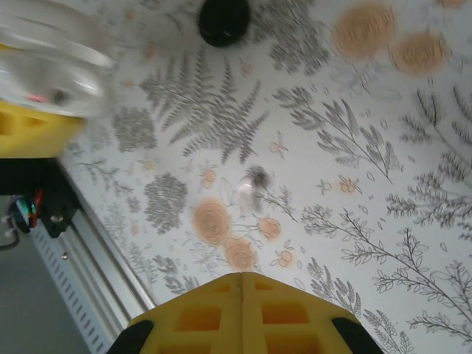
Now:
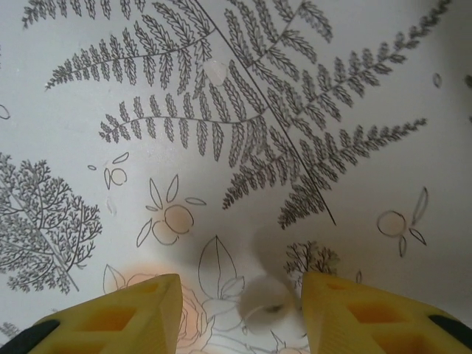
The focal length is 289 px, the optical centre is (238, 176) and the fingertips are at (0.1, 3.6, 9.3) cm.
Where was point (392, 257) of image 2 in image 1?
[280, 160]
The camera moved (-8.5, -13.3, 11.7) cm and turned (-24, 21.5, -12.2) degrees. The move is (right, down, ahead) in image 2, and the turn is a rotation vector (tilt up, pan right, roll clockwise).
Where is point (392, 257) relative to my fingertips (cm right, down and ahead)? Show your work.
Same point in image 1: (280, 160)
Lens distortion: small
With the camera's turn undone = (280, 160) rotated by (24, -21.5, 12.2) degrees = (185, 24)
Disparity in y = 24 - 257 = -233 px
Pixels from centre = 24 - 176 = -152 px
Depth = (focal length * move down - pixels from centre * move ahead) / disparity = (289 * (-13.3) - (-152) * 11.7) / (-233) = (-3843.7 - (-1778.4)) / (-233) = -2065.3 / (-233) = 8.9 cm
Right of the camera = (x - centre x) * depth / focal length = (392 - 238) * 8.9 / 289 = 4.7 cm
Down from the camera = (y - centre y) * depth / focal length = (257 - 176) * 8.9 / 289 = 2.5 cm
Offset = (right, down, depth) - fingertips = (4.7, 2.5, 8.9) - (0.1, 3.6, 9.3) = (4.6, -1.1, -0.4) cm
If I closed now, would that point be between the fingertips? maybe
